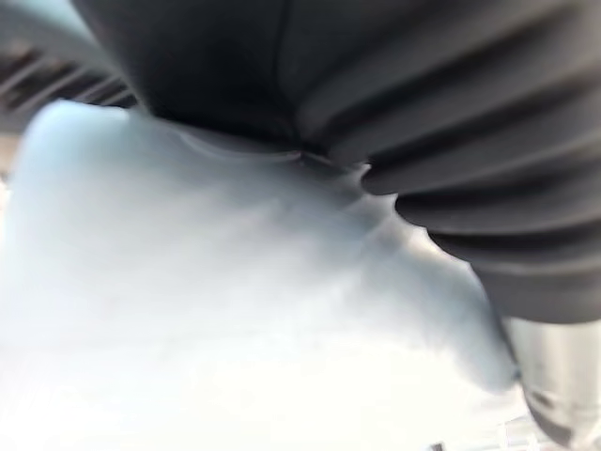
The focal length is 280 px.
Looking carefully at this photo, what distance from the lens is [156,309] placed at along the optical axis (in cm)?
8.8

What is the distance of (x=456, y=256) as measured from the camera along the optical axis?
0.083 meters

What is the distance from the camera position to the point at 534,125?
2.04 inches

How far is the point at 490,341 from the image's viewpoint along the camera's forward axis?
0.364ft

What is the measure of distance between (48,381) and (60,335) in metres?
0.011

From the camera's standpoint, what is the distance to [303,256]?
0.102 meters

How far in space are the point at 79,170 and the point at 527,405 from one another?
0.176 meters

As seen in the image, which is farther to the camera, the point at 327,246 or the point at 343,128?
the point at 327,246

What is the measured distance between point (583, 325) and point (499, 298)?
2.1 cm

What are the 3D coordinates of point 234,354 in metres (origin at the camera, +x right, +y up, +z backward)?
(-0.026, -0.040, -0.095)

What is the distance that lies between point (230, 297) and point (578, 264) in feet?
0.313

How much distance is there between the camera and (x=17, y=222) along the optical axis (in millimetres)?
73

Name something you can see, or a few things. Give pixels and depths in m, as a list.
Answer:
- cup (236, 329): 0.096 m

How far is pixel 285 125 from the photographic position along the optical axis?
8.7 cm

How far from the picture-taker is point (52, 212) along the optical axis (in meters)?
0.077

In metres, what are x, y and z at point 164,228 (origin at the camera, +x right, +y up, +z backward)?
(-0.051, 0.002, -0.099)

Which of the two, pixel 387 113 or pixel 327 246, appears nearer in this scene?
pixel 387 113
